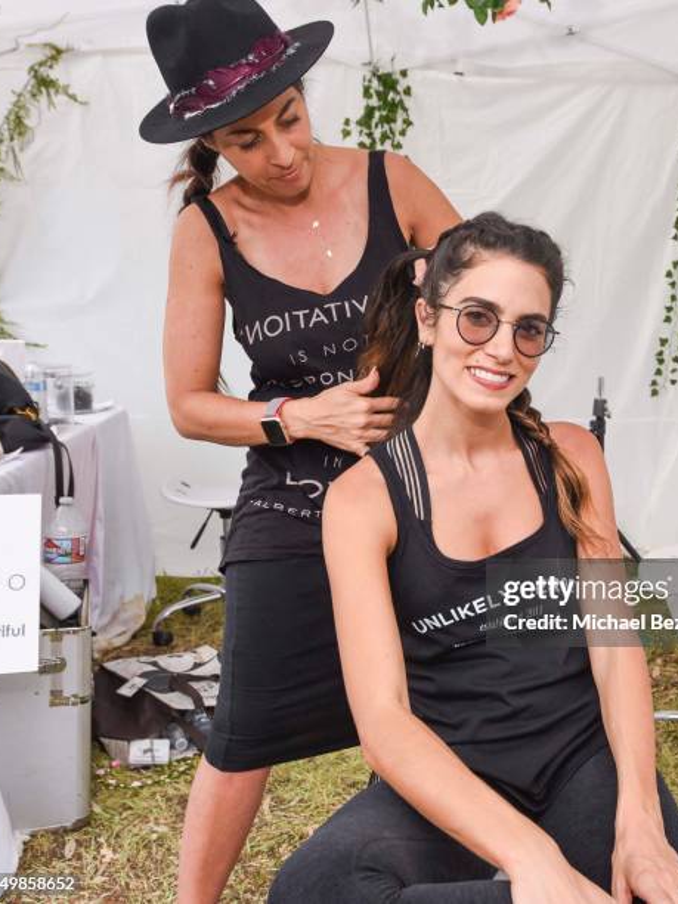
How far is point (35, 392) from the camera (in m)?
3.23
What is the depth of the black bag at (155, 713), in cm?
272.1
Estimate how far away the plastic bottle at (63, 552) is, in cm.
250.8
